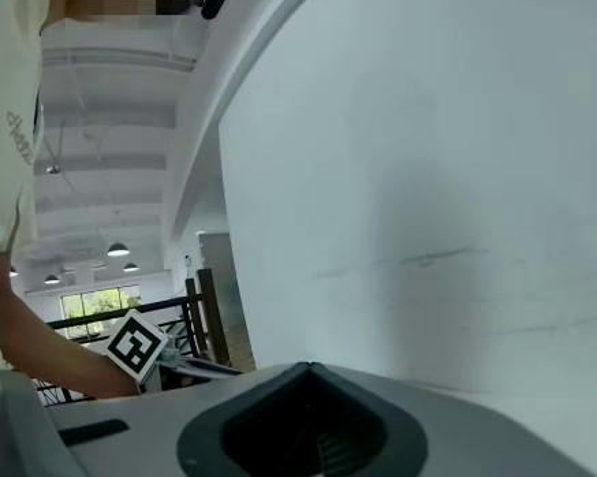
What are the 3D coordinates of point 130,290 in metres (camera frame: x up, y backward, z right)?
(-1.505, -5.474, -5.425)

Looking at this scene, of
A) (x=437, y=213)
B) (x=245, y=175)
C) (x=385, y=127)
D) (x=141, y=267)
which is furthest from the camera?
(x=141, y=267)

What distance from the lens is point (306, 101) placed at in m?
0.61

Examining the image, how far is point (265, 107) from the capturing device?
804 millimetres

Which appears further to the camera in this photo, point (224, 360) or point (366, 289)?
point (224, 360)

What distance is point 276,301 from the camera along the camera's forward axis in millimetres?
806

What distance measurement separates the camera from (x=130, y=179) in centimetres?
373.6

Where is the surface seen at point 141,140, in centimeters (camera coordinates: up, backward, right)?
(175.9, -297.5, -268.1)

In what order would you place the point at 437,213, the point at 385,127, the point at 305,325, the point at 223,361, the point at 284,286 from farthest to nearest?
the point at 223,361
the point at 284,286
the point at 305,325
the point at 385,127
the point at 437,213

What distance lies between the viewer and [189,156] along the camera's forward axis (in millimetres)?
1852

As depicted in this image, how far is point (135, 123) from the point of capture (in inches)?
95.21

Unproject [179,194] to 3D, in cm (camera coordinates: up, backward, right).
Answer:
(55.4, -232.3, -142.9)

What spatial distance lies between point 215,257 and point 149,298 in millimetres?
3384

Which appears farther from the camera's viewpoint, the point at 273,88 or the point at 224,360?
the point at 224,360

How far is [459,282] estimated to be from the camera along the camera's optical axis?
1.011 feet

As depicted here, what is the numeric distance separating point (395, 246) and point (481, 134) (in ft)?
0.89

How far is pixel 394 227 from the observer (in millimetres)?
416

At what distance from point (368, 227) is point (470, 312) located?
0.28 m

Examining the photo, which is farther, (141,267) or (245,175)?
(141,267)

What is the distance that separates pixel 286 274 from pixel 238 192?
0.54 meters

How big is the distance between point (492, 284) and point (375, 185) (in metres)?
0.31

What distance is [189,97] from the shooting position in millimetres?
1981

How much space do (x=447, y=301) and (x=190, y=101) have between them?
2.65 meters
